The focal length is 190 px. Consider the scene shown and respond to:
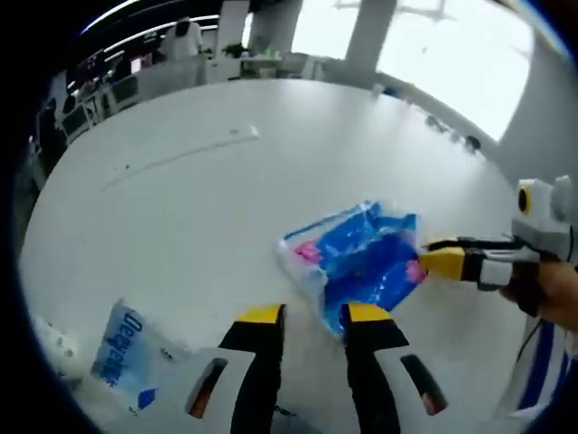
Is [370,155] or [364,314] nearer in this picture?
[364,314]

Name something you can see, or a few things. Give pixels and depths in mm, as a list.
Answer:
- crinkled blue plastic packet [361, 258]: 148 mm
- white table [181, 217]: 169 mm
- thin white strip [181, 155]: 234 mm

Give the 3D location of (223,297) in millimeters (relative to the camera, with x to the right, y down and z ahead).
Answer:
(-66, 59, 132)

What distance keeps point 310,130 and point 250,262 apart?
0.936 feet

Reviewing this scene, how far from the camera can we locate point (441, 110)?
54.85 inches

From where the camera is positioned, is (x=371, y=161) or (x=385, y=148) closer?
(x=371, y=161)

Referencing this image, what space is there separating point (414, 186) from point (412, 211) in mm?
74

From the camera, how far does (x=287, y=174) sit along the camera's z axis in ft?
0.781

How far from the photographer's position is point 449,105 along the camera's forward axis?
129.7 centimetres

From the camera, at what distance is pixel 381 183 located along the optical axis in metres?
0.267

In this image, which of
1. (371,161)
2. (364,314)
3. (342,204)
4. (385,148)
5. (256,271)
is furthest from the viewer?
(385,148)

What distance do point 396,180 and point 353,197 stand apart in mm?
107

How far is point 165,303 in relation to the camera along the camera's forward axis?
0.115 meters

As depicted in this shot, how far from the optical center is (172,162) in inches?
8.68

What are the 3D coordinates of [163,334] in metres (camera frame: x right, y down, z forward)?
(-0.101, 0.078, 0.089)

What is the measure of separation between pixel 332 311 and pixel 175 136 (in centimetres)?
37.5

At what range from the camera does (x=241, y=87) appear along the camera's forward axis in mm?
533

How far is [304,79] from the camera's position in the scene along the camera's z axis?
2.057 metres
